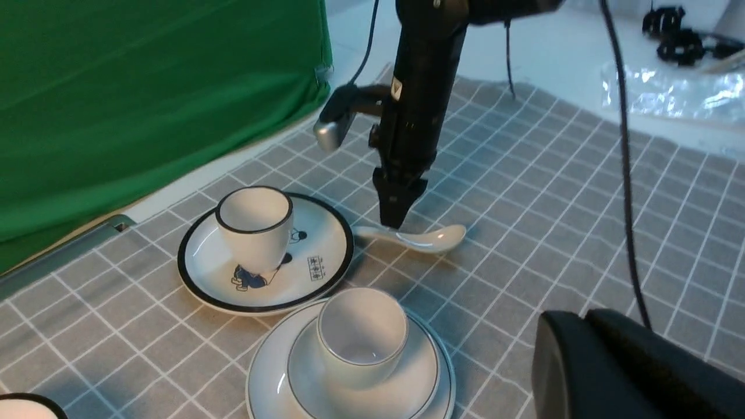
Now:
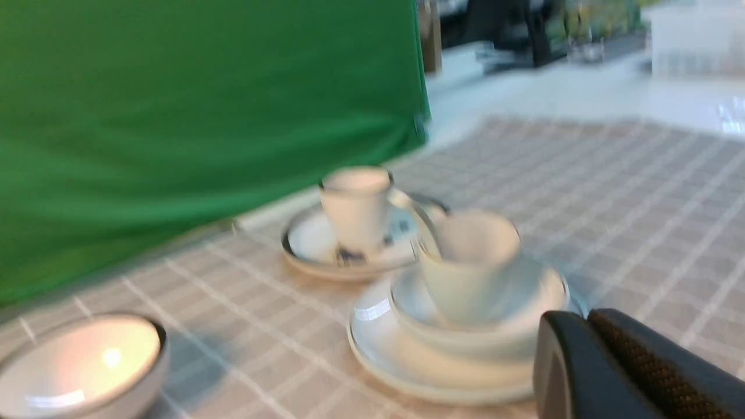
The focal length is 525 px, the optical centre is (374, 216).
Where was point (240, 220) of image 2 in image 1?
[130, 212]
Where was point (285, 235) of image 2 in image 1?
[181, 254]
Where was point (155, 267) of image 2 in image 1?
[41, 283]
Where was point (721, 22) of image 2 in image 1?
out of view
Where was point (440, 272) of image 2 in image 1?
[332, 362]
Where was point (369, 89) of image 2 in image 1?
[268, 50]
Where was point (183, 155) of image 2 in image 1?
[58, 151]
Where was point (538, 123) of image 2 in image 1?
hidden
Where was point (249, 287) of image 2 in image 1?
[146, 317]
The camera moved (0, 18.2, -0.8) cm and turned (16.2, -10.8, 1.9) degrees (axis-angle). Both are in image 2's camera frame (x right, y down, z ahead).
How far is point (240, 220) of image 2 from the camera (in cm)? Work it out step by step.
In image 1: (130, 212)
Lens distortion: small
Without the rotation = (130, 212) rotated by (-16.2, 10.8, -1.9) degrees = (238, 366)
Shift in y = 366 − 220 = 146 px
Pixels from centre = 366 − 216 = 150 px
Depth = (focal length × move down − pixels from centre × move ahead) ÷ shift = (525 × 18.2 − 150 × (-0.8)) ÷ 146 = (9555 − (-120)) ÷ 146 = 9675 ÷ 146 = 66.3 cm
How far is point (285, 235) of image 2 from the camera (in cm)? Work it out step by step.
In image 1: (181, 254)
Lens distortion: small
Without the rotation = (181, 254) rotated by (-16.2, 10.8, -1.9) degrees = (283, 410)
Shift in y = 410 − 235 = 175 px
Pixels from centre = 410 − 216 = 194 px
Depth = (focal length × move down − pixels from centre × move ahead) ÷ shift = (525 × 18.2 − 194 × (-0.8)) ÷ 175 = (9555 − (-155.2)) ÷ 175 = 9710.2 ÷ 175 = 55.5 cm
